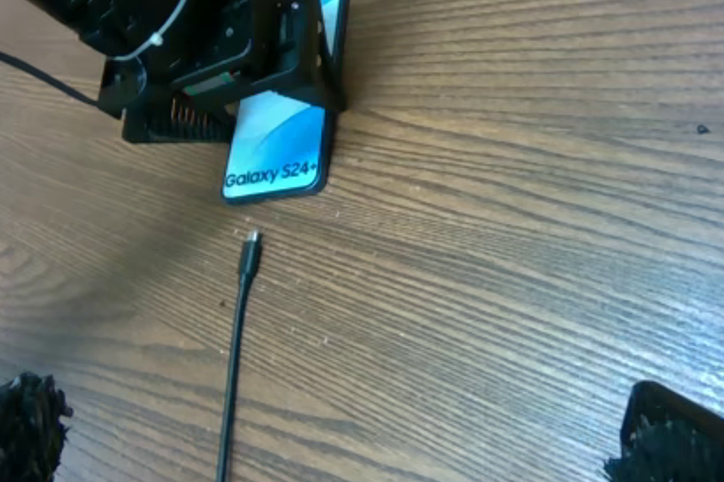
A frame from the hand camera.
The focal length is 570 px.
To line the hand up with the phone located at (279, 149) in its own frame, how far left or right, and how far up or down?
left: 4.3 cm / down: 4.8 cm

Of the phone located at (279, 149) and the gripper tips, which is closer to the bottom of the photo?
the gripper tips

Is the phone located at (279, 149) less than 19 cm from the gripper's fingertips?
no

